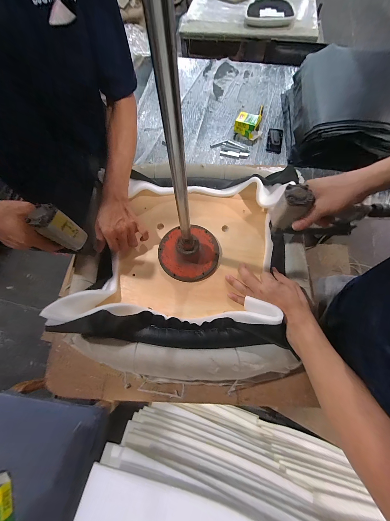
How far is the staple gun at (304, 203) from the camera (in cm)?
41.7
